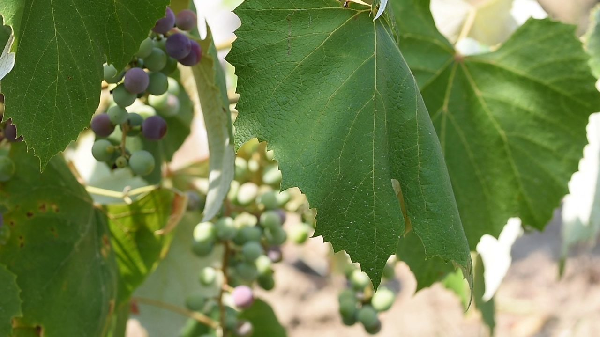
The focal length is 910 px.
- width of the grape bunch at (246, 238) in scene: 7.5 cm
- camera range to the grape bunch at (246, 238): 61.3 cm
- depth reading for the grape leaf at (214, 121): 48.9 cm
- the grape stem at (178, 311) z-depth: 63.9 cm
